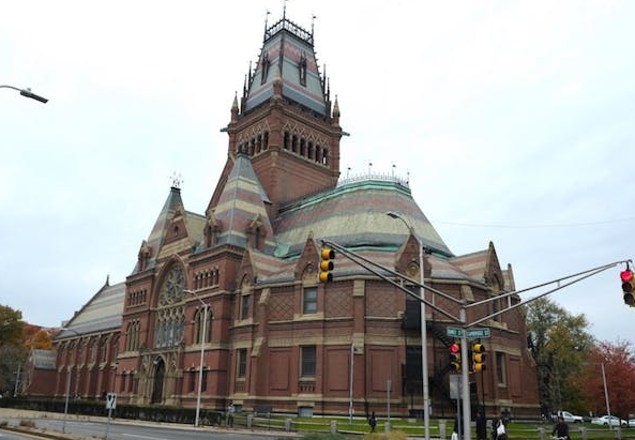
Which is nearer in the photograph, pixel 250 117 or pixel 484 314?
pixel 484 314

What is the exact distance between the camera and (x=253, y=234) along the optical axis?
180 ft

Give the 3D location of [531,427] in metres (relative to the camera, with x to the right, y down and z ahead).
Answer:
(15.45, 14.99, 41.31)

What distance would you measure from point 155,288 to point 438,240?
29861 mm

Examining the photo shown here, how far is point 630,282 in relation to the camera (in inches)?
715

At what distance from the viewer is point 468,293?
4487cm

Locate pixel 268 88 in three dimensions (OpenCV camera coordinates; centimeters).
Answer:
(-606, -1621, 7108)

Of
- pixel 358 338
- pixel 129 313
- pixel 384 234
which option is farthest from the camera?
pixel 129 313

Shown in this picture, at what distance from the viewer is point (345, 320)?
146 ft

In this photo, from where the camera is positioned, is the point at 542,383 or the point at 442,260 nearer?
the point at 442,260

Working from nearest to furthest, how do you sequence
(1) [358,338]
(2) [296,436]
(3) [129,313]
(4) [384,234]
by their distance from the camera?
(2) [296,436] → (1) [358,338] → (4) [384,234] → (3) [129,313]

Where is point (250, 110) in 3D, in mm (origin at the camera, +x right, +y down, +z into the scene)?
(-8431, -13652, 72199)

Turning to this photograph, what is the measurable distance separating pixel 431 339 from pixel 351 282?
7.46 metres

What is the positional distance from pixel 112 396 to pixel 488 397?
98.9 feet

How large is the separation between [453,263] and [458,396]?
30.2 metres

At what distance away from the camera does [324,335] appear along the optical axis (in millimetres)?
44907

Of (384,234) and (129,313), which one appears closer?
(384,234)

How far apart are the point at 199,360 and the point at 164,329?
29.7 ft

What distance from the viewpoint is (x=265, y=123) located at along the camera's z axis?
68.9 meters

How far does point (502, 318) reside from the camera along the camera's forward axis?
4894 centimetres

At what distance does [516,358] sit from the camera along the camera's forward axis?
4912cm

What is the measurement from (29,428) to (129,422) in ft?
59.1

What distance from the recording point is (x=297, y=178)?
6719 centimetres
